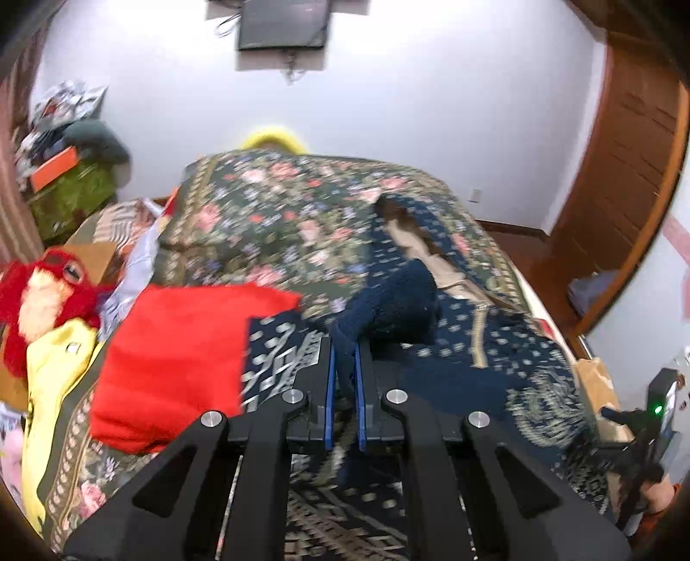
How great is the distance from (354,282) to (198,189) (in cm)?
35.2

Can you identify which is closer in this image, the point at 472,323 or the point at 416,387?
the point at 416,387

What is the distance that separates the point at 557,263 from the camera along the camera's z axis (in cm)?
157.5

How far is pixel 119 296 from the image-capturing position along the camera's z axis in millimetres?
341

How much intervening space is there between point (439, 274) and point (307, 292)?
189mm

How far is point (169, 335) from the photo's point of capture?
25.2 cm

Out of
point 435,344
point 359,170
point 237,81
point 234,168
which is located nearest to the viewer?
point 435,344

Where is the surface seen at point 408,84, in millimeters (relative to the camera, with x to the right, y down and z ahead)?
(311, -961, 1036)

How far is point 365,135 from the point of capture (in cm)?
121.9

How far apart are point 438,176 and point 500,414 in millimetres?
1461

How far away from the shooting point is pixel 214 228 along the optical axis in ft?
1.348

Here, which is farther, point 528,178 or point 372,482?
point 528,178

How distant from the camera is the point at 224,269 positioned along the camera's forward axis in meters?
0.426

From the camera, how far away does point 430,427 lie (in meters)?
0.062

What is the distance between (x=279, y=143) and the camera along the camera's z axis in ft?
3.811

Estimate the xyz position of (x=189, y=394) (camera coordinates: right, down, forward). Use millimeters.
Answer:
(-152, 113, 207)

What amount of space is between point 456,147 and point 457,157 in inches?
2.58
